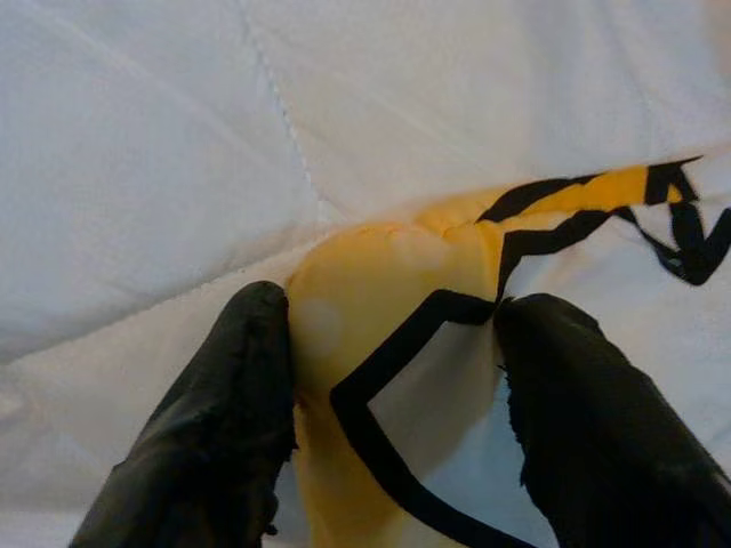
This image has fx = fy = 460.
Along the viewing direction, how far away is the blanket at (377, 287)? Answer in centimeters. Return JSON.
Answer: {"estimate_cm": 9.1}
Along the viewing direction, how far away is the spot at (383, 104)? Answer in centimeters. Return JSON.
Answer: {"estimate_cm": 10.8}
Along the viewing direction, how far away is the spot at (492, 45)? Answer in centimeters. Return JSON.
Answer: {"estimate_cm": 11.6}
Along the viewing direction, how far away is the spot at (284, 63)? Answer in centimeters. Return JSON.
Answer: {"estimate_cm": 10.3}
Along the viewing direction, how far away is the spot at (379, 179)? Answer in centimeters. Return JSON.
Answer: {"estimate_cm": 10.6}
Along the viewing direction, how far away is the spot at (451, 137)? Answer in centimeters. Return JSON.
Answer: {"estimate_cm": 11.1}
